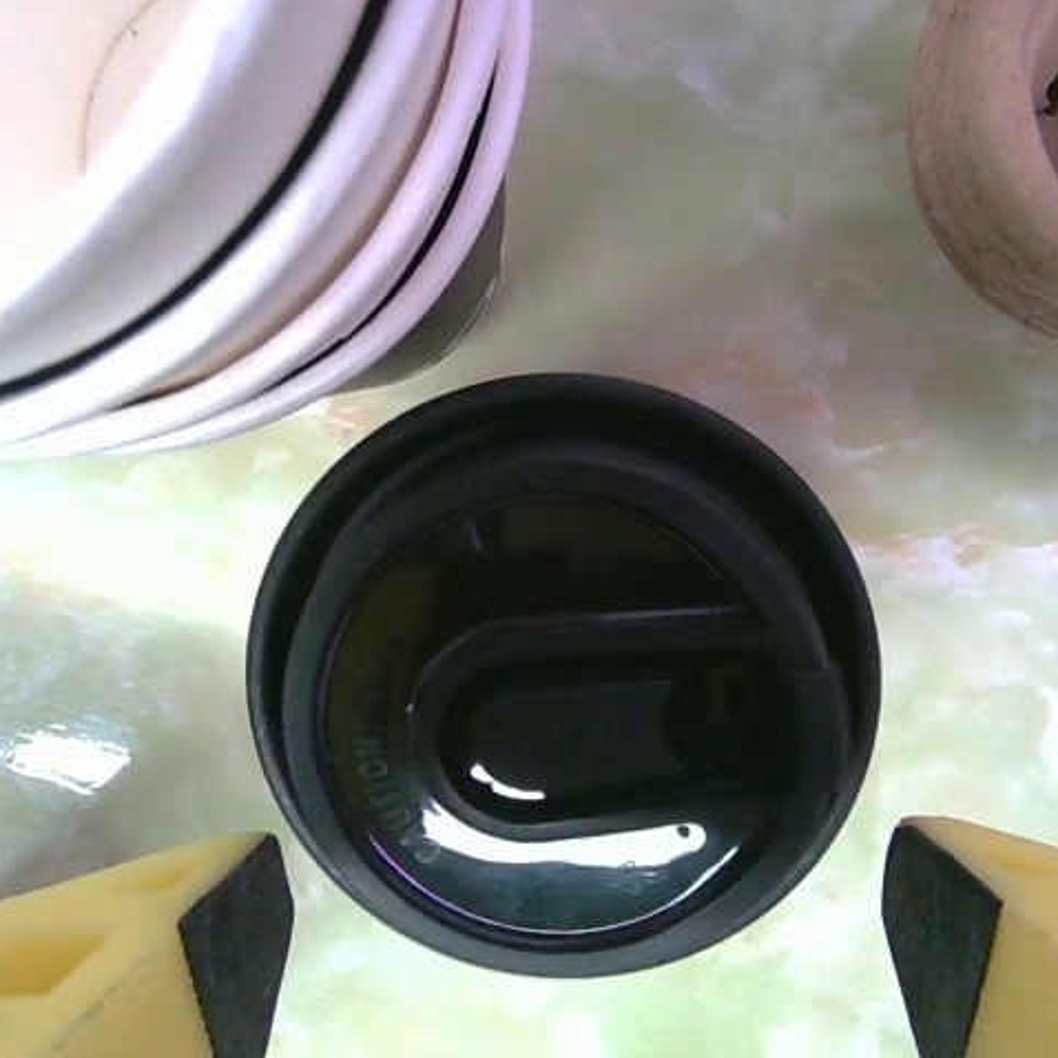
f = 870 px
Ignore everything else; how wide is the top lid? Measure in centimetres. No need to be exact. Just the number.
9
